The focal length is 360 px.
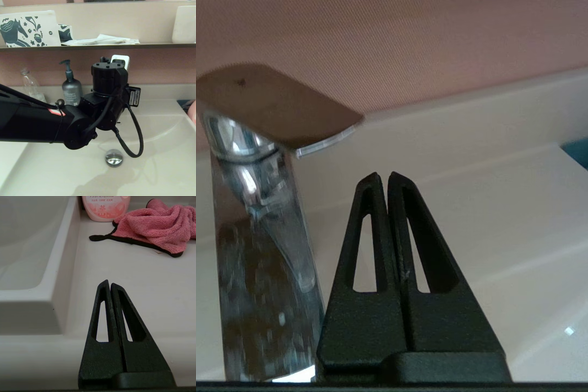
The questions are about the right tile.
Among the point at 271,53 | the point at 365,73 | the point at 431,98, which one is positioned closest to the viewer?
the point at 271,53

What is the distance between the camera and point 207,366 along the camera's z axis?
0.235m

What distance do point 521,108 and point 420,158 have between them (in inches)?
4.18

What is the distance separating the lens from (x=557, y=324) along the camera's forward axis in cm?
34.1

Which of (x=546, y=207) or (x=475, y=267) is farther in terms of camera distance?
(x=546, y=207)

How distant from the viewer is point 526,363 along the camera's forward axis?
33.4cm

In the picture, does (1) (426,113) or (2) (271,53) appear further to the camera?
(1) (426,113)

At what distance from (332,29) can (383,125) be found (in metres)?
0.087

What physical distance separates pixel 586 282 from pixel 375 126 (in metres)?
0.237

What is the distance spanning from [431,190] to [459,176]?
3.6 centimetres

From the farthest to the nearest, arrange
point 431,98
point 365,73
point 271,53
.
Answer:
1. point 431,98
2. point 365,73
3. point 271,53

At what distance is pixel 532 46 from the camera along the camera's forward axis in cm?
33.4

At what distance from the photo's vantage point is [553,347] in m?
0.336

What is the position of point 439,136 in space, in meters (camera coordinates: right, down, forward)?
(0.043, -0.055, 0.335)

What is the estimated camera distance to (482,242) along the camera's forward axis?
12.38 inches

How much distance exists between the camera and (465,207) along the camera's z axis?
340mm

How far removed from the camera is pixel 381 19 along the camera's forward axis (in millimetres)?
259

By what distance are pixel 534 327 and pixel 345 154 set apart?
237mm

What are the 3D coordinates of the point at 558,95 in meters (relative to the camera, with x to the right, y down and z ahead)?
(0.156, -0.096, 0.352)

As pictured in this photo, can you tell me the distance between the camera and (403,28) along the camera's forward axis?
0.271m

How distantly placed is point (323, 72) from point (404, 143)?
98 mm

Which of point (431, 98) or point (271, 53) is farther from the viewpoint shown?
point (431, 98)

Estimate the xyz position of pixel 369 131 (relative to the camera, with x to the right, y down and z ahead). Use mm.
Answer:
(-20, -55, 301)
